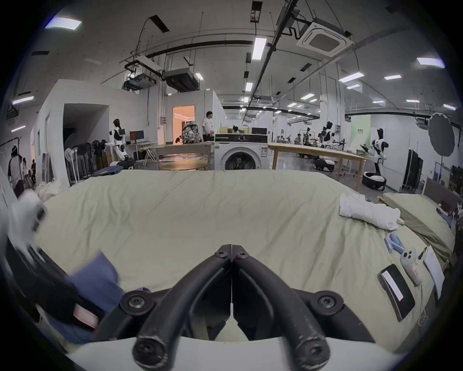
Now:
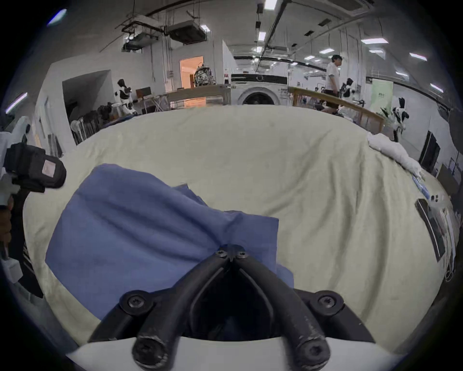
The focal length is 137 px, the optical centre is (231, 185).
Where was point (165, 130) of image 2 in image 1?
[146, 210]
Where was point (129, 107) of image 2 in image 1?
[122, 149]
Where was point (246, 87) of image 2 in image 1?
[229, 147]
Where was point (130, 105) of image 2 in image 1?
[122, 147]
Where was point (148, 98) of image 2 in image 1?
[140, 142]
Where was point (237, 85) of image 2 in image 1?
[220, 145]
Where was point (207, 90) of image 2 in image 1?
[193, 148]
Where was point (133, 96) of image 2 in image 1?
[127, 137]
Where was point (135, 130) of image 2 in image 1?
[121, 198]
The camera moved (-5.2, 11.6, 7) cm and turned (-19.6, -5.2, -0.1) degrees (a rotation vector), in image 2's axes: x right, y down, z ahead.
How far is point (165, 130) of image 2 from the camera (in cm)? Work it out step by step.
Match in image 1: (146, 210)
Lens distortion: too large to triangulate
Depth ≈ 39.6 cm
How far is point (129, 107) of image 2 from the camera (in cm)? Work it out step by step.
Match in image 1: (122, 149)
Lens distortion: too large to triangulate
Depth ≈ 263.2 cm
